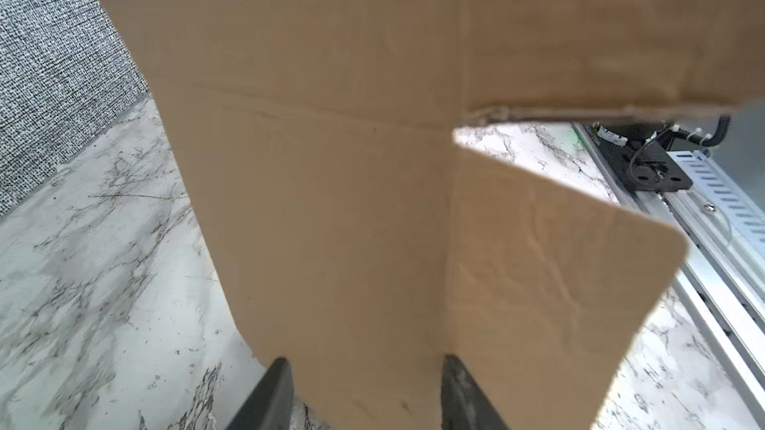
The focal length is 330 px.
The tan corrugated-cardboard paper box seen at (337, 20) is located 9 centimeters from the end effector's fingertips.
